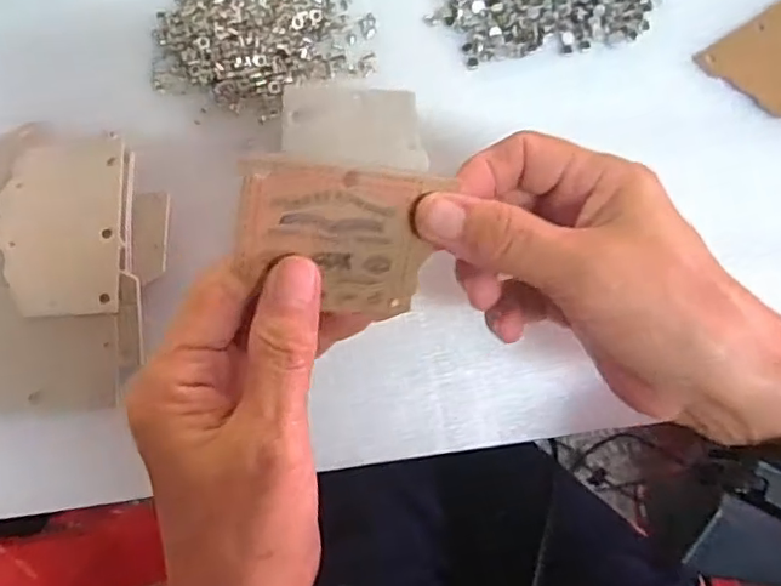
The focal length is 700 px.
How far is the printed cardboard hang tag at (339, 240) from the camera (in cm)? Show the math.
Endpoints: (236, 225), (431, 254)
Actual size ≈ 7.0 cm
Size in pixels = √((431 − 236)² + (254 − 225)²) = 197 px
Distance from the camera = focal length × actual size ÷ size in pixels = 700 × 7.0 ÷ 197 = 24.9 cm
